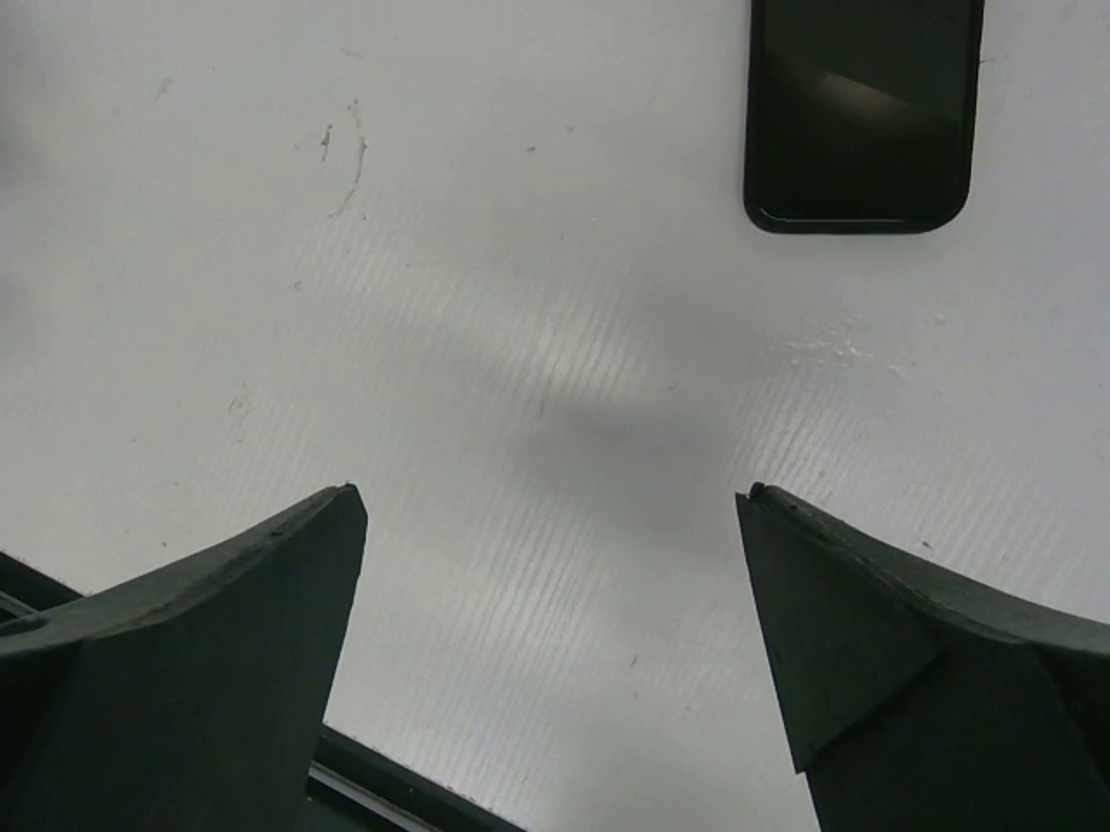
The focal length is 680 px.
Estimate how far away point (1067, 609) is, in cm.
24.3
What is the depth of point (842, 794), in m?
0.099
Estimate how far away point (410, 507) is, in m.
0.279
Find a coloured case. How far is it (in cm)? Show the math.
Pixel: (862, 113)
Endpoints: (746, 113), (975, 119)
Size in pixels = sqrt((975 - 746)**2 + (119 - 113)**2) = 229 px
Physical size ~ 7.7 cm
Depth = focal length * physical size / size in pixels = 680 * 7.7 / 229 = 22.9 cm
